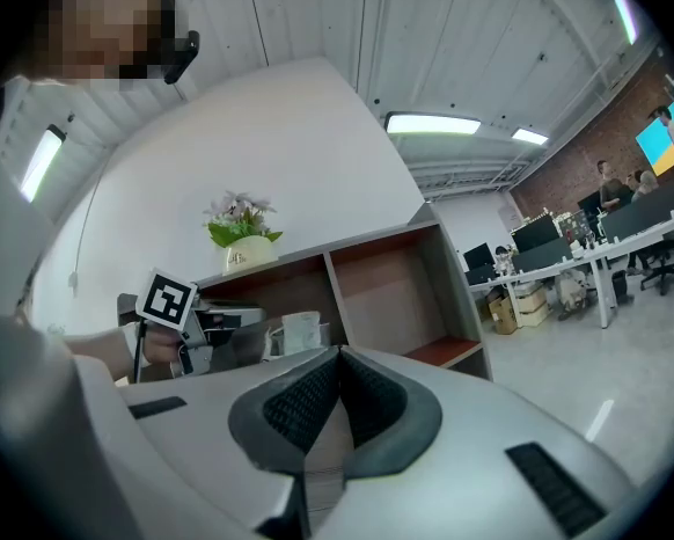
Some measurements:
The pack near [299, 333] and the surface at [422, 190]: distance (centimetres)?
Estimated: 389.9 cm.
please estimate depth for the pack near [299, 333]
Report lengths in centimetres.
I'd say 32.4 cm.
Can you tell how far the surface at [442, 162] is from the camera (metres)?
About 2.310 m.
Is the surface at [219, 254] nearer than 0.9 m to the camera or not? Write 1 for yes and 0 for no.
1
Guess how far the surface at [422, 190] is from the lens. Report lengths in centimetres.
It's roughly 324.5 cm from the lens.
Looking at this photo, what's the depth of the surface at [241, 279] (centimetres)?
Maybe 33.6 cm.
